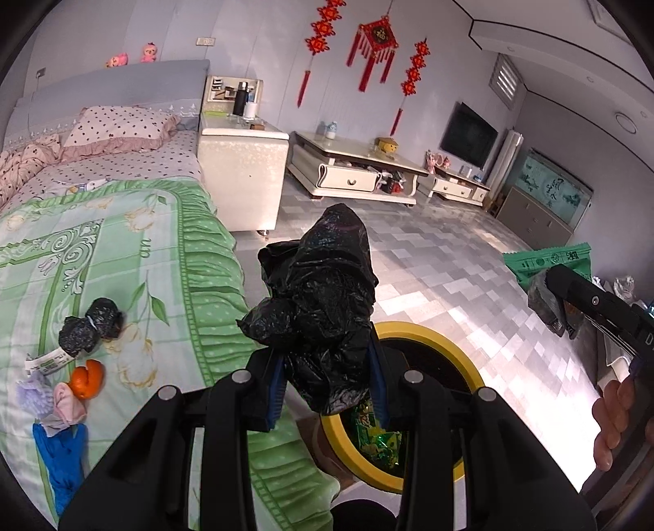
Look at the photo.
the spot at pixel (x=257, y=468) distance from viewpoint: 19.4 centimeters
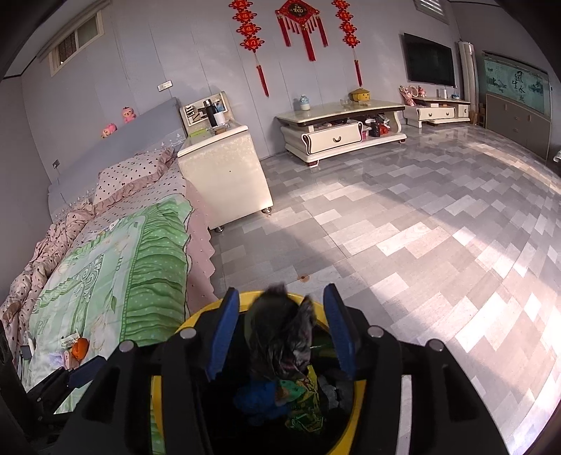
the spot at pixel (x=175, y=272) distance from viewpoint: 48.3 centimeters
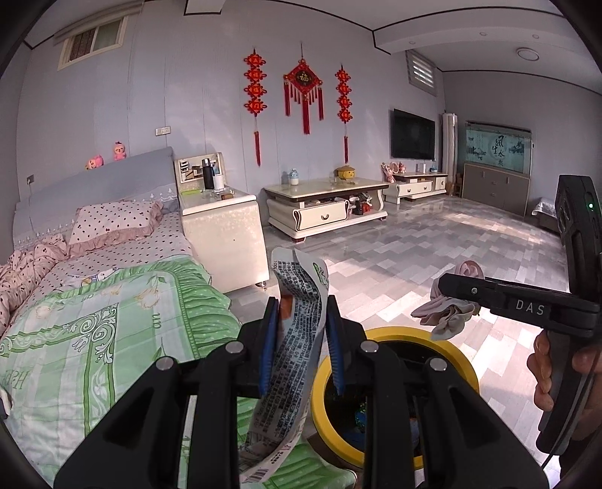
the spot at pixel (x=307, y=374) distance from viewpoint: 9.2 centimeters
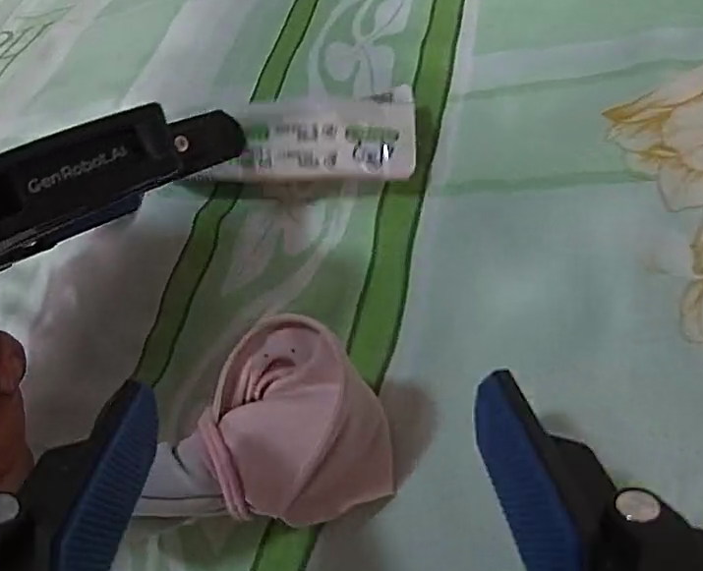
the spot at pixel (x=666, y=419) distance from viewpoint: 12.6 centimeters
